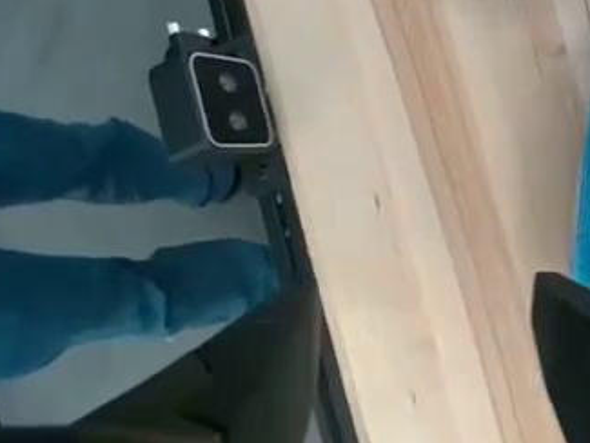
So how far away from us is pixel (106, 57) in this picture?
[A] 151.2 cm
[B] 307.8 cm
A
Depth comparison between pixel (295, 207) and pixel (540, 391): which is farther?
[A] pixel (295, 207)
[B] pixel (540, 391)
A
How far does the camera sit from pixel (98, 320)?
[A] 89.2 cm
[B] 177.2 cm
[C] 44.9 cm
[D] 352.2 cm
A
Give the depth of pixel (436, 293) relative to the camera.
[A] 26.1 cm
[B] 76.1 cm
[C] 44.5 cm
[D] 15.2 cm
A
